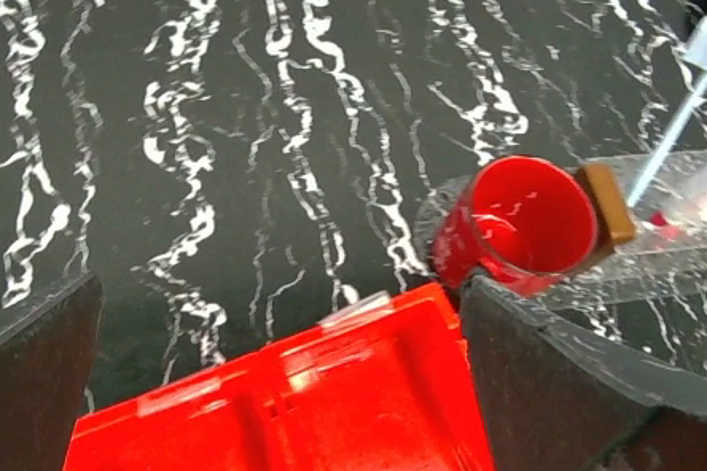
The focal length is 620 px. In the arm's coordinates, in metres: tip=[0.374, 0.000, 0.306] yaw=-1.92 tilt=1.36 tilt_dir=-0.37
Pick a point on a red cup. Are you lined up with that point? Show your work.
Red cup: at (523, 221)
Where the gripper would land if it went straight down: (242, 447)
Error right in the image ≈ 0.204 m
Error up in the image ≈ 0.158 m
Image right, in the arm's axes = (cos(yaw), sin(yaw)) = (cos(-1.92), sin(-1.92)) = (-0.342, -0.940)
Image up, in the arm's axes = (-sin(yaw), cos(yaw)) = (0.940, -0.342)
Move = error right * image right + error up * image up = 0.204 * (-0.342, -0.940) + 0.158 * (0.940, -0.342) = (0.079, -0.246) m
Goal = tip + move = (0.374, 0.000) + (0.079, -0.246) = (0.453, -0.246) m
Length of the move = sqrt(0.079^2 + (-0.246)^2) = 0.258 m
Lined up (within 0.02 m)? 0.258 >= 0.02, so no
